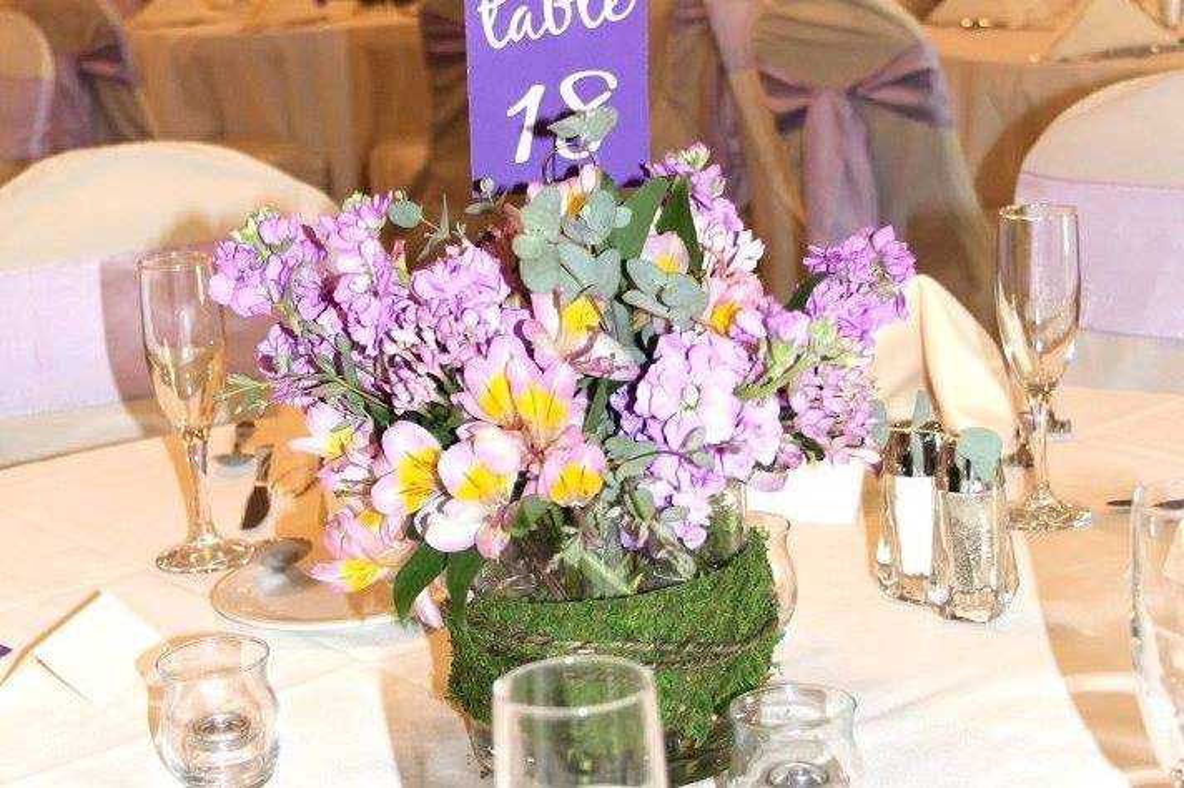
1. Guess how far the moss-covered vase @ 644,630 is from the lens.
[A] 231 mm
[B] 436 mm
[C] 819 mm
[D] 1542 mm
D
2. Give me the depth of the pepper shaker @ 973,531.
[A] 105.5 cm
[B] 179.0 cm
B
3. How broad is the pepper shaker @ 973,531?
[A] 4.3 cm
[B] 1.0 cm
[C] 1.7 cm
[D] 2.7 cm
A
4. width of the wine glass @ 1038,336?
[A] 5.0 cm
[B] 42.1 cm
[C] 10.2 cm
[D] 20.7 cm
A
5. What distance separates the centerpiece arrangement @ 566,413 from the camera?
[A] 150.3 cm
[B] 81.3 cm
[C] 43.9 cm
A
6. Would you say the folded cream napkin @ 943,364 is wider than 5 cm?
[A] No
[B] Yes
B
